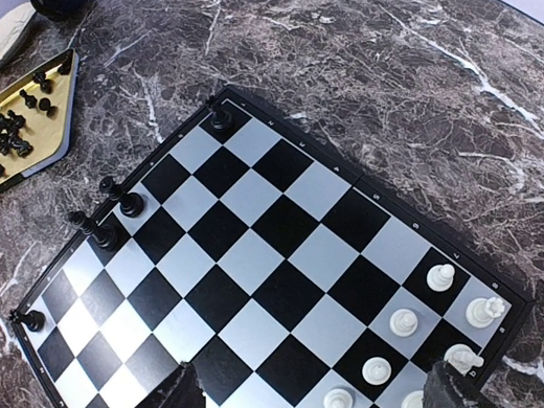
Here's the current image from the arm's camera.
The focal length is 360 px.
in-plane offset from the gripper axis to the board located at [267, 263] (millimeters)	left: 29; down: 41
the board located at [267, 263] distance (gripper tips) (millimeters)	128
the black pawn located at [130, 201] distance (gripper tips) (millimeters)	202
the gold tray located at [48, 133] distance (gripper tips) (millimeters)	385
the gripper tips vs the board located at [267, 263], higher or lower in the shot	lower
